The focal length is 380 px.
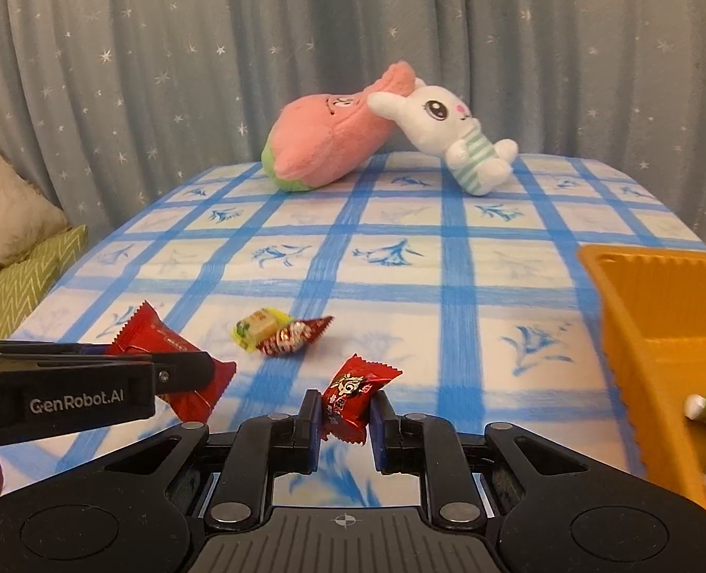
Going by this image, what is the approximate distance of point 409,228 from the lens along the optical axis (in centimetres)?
39.7

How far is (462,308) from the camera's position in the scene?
0.284m

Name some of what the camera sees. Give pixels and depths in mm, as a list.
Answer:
- orange tray [659,311]: 217 mm
- small red candy packet [353,393]: 129 mm

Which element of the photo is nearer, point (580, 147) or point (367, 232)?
point (367, 232)

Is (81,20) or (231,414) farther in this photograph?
(81,20)

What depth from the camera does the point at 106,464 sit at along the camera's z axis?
6.2 cm

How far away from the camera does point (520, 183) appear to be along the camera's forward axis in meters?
0.491

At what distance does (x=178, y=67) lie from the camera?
660 millimetres

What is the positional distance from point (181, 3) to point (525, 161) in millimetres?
718

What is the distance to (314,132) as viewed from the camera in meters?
0.453

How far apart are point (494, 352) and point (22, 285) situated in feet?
2.973

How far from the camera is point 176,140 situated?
766 millimetres

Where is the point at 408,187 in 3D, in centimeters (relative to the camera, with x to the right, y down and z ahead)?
(7.4, -13.1, 50.4)

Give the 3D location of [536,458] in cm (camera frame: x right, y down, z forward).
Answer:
(4.1, 3.8, 7.5)

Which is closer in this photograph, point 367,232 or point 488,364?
point 488,364

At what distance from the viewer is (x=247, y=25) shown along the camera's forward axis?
2.003ft

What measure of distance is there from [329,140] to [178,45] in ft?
1.598

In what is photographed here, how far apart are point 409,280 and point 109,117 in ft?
2.692
